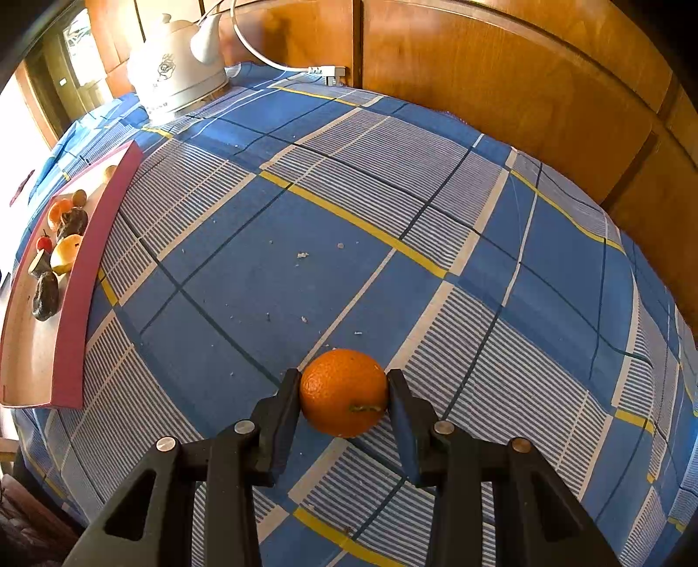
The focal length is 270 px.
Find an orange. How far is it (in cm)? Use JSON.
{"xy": [343, 384], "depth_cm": 9.9}
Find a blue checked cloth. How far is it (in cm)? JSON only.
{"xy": [456, 261], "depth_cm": 15.9}
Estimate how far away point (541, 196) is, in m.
0.19
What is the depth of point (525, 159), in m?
0.21
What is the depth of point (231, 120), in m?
0.24
